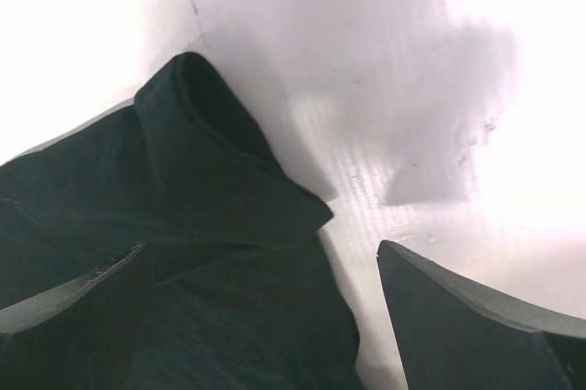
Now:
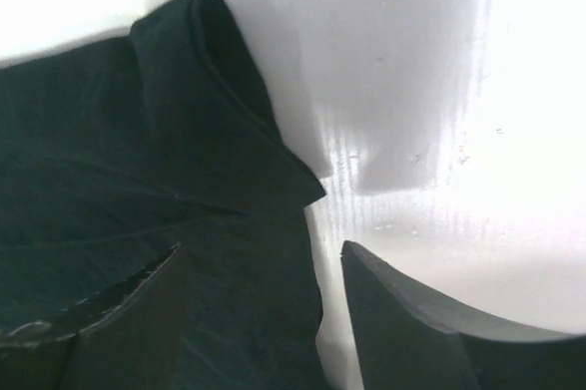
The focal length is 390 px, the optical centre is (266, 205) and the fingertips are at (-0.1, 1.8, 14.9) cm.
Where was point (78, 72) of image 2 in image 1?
[96, 143]
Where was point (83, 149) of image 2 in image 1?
[110, 209]
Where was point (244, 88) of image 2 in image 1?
[237, 131]
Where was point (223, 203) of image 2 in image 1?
[240, 240]
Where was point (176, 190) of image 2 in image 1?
[194, 233]
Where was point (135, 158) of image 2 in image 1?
[151, 209]
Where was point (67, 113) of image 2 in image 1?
[93, 180]
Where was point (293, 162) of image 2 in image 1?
[295, 189]
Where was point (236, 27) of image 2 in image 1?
[221, 79]
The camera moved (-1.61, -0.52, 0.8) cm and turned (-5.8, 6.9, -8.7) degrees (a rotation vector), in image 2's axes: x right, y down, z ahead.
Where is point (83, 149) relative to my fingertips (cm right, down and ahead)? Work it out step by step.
Match in image 1: (110, 209)
Lens distortion: small
With the camera's turn undone = (110, 209) rotated by (5.8, -6.9, 8.7) degrees = (56, 140)
Parallax in x = 56 − 83 = -27 px
Pixels from centre = 56 − 266 = -210 px
Depth = (focal length × move right − pixels from centre × move ahead) ÷ parallax = (390 × (-1.61) − (-210) × 0.8) ÷ (-27) = (-627.9 − (-168)) ÷ (-27) = -459.9 ÷ (-27) = 17.0 cm
Right of the camera = (x − centre x) × depth ÷ focal length = (83 − 266) × 17.0 ÷ 390 = -8.0 cm
Down from the camera = (y − centre y) × depth ÷ focal length = (149 − 205) × 17.0 ÷ 390 = -2.4 cm
Offset = (right, down, depth) − fingertips = (-8.0, -2.4, 17.0) − (-0.1, 1.8, 14.9) = (-7.9, -4.2, 2.1) cm
If I closed now, would that point be between the fingertips? no
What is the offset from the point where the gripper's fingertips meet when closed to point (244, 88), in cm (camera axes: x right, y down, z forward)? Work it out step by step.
Match in image 1: (237, 131)
Lens distortion: small
With the camera's turn undone = (237, 131) rotated by (5.8, -6.9, 8.7) degrees = (203, 80)
Parallax in x = 203 − 244 = -41 px
Pixels from centre = 203 − 266 = -63 px
Depth = (focal length × move right − pixels from centre × move ahead) ÷ parallax = (390 × (-1.61) − (-63) × 0.8) ÷ (-41) = (-627.9 − (-50.4)) ÷ (-41) = -577.5 ÷ (-41) = 14.1 cm
Right of the camera = (x − centre x) × depth ÷ focal length = (244 − 266) × 14.1 ÷ 390 = -0.8 cm
Down from the camera = (y − centre y) × depth ÷ focal length = (88 − 205) × 14.1 ÷ 390 = -4.2 cm
Offset = (right, down, depth) − fingertips = (-0.8, -4.2, 14.1) − (-0.1, 1.8, 14.9) = (-0.7, -6.0, -0.8) cm
If I closed now, would that point be between the fingertips? no
